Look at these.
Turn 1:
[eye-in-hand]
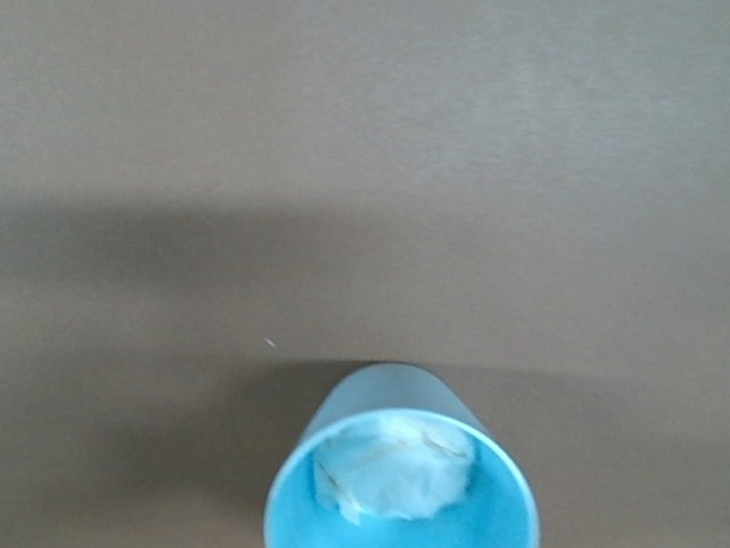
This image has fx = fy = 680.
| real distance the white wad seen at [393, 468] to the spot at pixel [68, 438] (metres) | 0.133 |
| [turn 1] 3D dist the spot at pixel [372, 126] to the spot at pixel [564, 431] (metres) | 0.137 |
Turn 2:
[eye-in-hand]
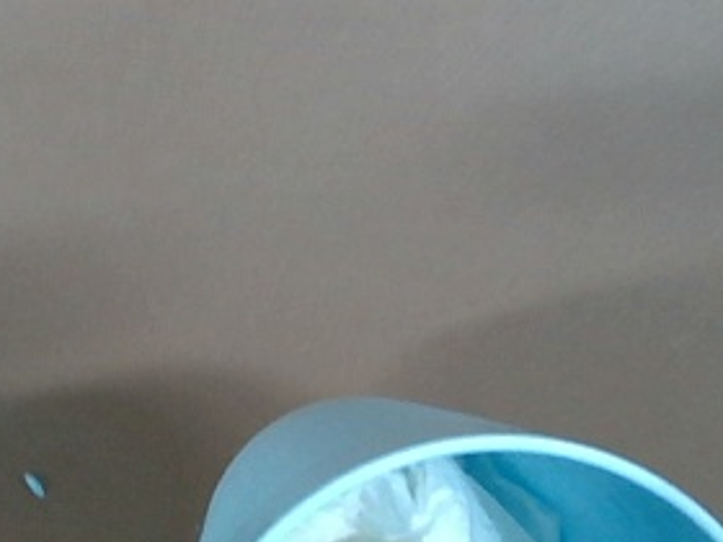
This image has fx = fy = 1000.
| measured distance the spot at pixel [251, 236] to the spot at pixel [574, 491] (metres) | 0.112 |
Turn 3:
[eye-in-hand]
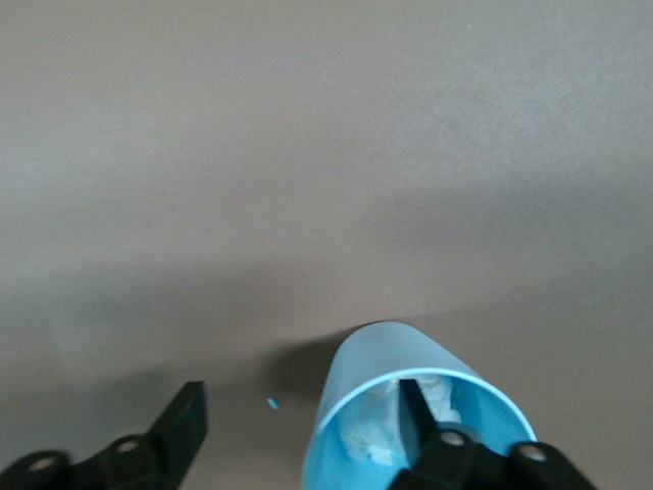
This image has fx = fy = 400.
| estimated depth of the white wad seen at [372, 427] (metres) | 0.173 |
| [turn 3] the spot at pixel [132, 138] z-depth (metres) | 0.188 |
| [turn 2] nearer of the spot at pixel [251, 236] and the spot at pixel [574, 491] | spot at pixel [574, 491] |
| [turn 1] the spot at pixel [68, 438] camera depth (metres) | 0.265 |
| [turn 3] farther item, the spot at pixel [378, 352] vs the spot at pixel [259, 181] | spot at pixel [259, 181] |
